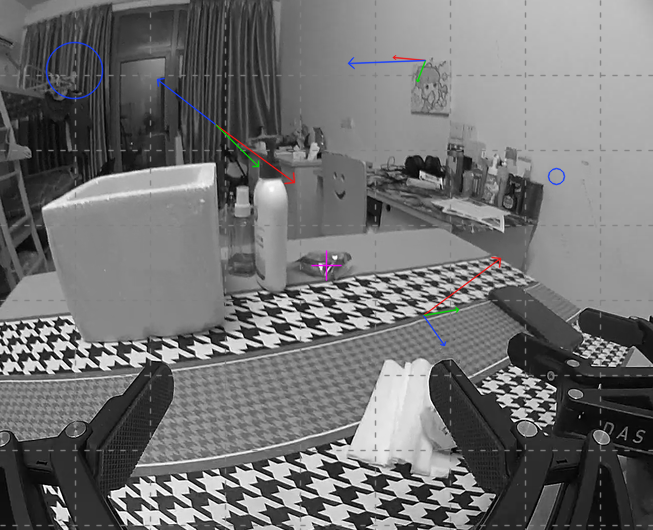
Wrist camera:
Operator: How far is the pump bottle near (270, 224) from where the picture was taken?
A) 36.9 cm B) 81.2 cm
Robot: A
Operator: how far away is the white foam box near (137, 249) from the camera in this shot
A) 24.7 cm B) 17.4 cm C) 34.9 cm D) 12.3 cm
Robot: A
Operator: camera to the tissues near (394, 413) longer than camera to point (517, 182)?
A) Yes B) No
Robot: B
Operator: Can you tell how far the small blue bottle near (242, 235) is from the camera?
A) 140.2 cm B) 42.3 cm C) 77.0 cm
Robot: B
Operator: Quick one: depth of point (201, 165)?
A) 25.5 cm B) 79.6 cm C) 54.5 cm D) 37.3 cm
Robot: D
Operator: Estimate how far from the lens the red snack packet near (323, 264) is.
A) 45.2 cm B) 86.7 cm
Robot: A
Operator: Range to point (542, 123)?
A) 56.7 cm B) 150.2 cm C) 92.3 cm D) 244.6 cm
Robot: C
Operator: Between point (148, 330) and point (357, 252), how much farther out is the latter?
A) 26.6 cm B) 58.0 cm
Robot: A
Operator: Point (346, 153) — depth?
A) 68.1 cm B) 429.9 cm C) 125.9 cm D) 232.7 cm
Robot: D
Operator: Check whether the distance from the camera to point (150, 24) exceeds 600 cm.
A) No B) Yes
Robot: A
